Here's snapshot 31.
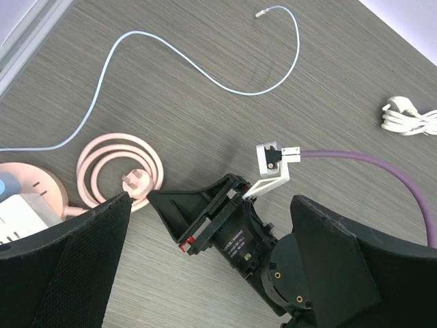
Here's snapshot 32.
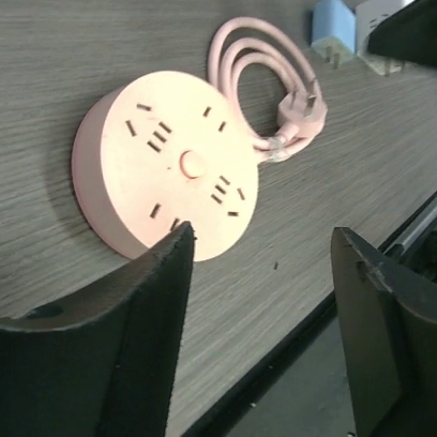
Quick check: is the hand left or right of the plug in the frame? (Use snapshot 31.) right
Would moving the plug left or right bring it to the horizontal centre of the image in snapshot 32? left
